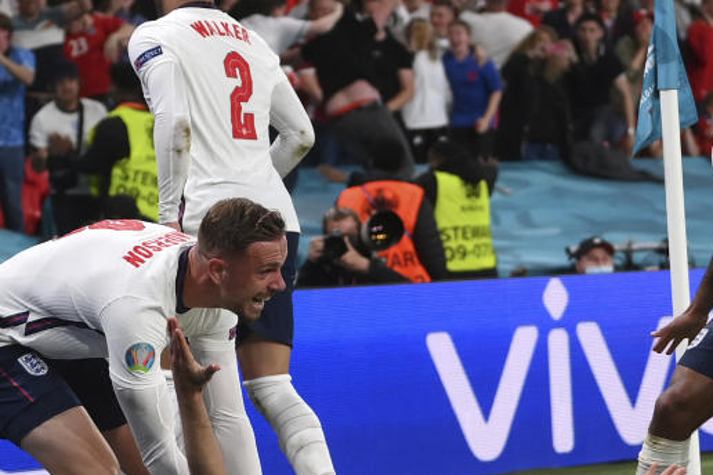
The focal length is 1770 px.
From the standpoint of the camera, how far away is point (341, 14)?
585 inches

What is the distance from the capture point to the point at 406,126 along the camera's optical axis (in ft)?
52.1

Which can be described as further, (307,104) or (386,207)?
(307,104)

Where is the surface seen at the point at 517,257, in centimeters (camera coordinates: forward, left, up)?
(1603, -146, -18)

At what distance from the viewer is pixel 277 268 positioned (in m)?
5.20

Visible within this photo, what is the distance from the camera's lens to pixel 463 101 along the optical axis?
53.6 ft

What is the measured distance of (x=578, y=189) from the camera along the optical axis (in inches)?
693

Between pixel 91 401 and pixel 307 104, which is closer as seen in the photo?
pixel 91 401

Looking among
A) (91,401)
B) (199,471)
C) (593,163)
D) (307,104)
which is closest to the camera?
(199,471)

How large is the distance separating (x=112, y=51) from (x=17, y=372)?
27.7 ft

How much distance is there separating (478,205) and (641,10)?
222 inches

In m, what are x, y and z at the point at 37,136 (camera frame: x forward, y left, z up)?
(14.19, 2.56, 0.82)

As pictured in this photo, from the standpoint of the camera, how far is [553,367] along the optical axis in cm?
1085

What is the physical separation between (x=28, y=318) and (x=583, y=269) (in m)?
8.16

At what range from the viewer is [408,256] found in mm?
11856

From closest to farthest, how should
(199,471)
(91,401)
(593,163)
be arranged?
(199,471), (91,401), (593,163)

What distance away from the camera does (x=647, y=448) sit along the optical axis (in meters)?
6.95

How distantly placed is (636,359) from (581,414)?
1.88ft

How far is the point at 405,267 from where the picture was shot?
1181cm

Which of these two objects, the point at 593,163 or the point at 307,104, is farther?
the point at 593,163

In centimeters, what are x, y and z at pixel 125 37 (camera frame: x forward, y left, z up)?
(1401, 183, 158)

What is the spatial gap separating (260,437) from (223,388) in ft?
11.3

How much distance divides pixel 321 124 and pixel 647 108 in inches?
291
